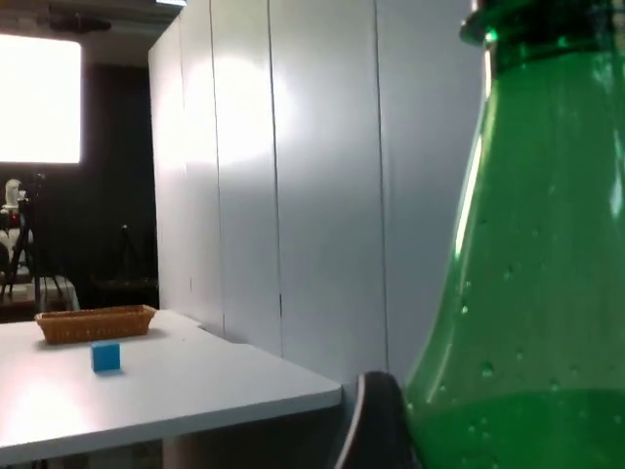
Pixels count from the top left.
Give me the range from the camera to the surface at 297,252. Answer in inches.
Roughly 42.4 inches.
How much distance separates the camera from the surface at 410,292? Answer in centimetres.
Roughly 76.1 centimetres.
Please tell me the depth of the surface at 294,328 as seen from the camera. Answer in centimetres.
Roughly 110.8 centimetres.
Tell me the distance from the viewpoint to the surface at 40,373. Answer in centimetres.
Roughly 114.4 centimetres.
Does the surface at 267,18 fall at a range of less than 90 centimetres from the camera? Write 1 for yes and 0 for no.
0
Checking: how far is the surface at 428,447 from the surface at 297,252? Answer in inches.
Roughly 38.7 inches.
